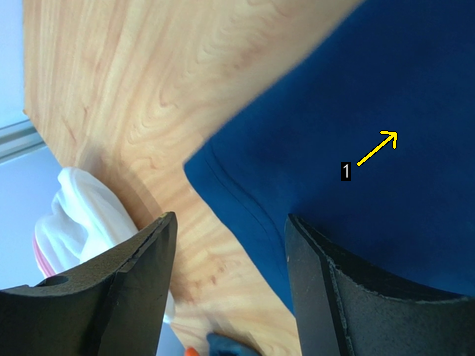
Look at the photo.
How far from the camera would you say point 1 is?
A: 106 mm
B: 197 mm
A
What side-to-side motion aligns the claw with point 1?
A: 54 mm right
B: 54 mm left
A
